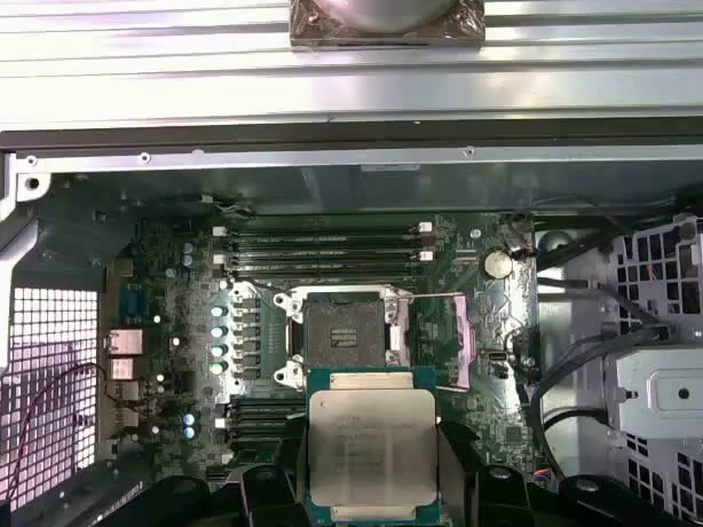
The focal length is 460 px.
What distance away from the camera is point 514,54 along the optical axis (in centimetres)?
37.0

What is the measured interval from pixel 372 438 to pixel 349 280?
190mm

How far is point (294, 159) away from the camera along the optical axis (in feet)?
0.63

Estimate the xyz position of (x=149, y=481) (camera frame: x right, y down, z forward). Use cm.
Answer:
(-14.4, 15.5, 31.7)

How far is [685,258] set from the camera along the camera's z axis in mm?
271

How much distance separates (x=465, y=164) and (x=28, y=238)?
0.20m

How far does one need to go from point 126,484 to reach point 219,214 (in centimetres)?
19.5

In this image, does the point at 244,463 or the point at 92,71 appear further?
the point at 92,71

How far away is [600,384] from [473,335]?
0.11 metres

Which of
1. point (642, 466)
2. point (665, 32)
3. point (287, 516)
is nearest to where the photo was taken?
point (287, 516)

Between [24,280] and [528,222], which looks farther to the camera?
[528,222]

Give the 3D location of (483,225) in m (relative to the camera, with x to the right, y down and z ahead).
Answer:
(0.099, -0.029, 0.341)

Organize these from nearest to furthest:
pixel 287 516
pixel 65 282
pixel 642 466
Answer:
pixel 287 516 < pixel 65 282 < pixel 642 466

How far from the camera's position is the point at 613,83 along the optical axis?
362mm

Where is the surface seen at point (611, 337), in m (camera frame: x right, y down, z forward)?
(0.197, 0.056, 0.344)

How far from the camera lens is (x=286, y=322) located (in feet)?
1.08

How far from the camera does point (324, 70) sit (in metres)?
0.38

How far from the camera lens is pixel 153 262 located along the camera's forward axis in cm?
33.9

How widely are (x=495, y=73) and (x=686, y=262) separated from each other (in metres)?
0.20

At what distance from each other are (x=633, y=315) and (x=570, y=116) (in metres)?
0.16

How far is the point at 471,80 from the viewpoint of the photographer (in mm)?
370

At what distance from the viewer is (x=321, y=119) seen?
0.37 m

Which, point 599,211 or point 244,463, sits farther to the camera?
point 599,211
